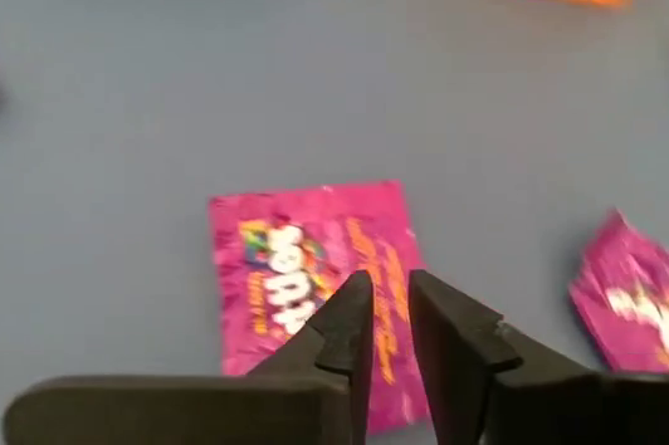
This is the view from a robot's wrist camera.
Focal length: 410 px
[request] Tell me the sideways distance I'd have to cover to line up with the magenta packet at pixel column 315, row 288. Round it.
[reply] It comes to 2 centimeters to the left.
